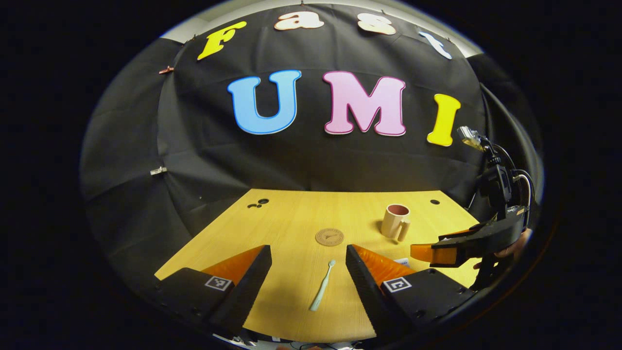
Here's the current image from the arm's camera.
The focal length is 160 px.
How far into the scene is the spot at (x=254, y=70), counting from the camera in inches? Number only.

19.4

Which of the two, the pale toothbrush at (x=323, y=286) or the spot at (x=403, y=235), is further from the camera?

spot at (x=403, y=235)

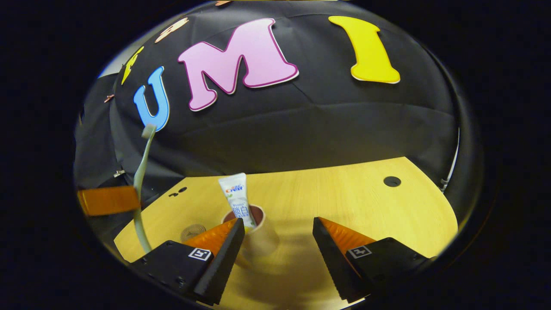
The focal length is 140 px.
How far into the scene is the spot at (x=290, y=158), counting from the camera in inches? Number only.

18.3

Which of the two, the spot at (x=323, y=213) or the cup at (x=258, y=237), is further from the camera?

spot at (x=323, y=213)

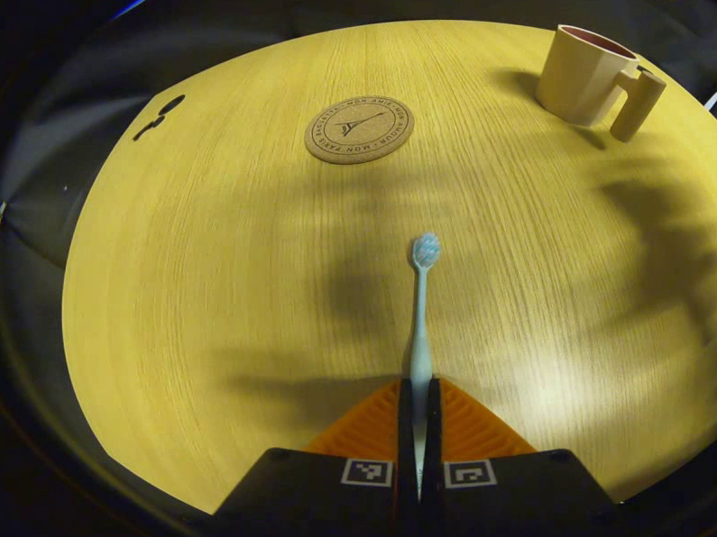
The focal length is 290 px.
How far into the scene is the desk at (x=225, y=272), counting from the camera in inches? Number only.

7.3

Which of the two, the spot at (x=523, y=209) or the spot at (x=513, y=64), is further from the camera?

spot at (x=513, y=64)

